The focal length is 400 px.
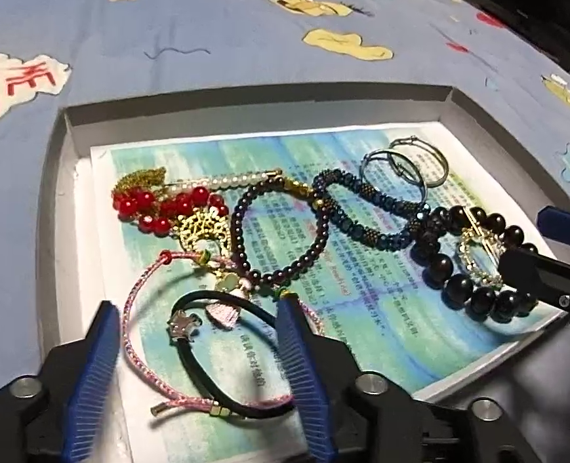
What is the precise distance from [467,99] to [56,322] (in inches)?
12.26

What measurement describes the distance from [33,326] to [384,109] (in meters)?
0.262

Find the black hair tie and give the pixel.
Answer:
[233, 353]

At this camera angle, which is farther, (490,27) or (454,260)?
(490,27)

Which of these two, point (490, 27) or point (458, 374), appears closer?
point (458, 374)

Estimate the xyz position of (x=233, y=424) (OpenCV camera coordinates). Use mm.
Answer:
(-15, 68, 131)

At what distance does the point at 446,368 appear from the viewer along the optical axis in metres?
0.164

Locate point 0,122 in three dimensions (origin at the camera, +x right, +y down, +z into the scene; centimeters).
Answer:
(-18.0, -7.0, 20.6)

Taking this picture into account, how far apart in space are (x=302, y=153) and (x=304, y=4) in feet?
1.122

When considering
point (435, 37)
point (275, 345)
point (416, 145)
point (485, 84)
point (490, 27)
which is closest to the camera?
point (275, 345)

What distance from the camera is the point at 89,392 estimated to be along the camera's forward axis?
3.09 inches

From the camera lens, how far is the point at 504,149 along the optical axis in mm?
268

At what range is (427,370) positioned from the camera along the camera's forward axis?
0.162 metres

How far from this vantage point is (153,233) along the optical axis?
18.2 centimetres

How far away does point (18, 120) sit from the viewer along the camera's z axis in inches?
8.33

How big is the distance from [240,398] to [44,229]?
0.099m

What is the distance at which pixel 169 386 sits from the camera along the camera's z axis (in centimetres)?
13.4

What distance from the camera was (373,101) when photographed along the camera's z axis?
275mm
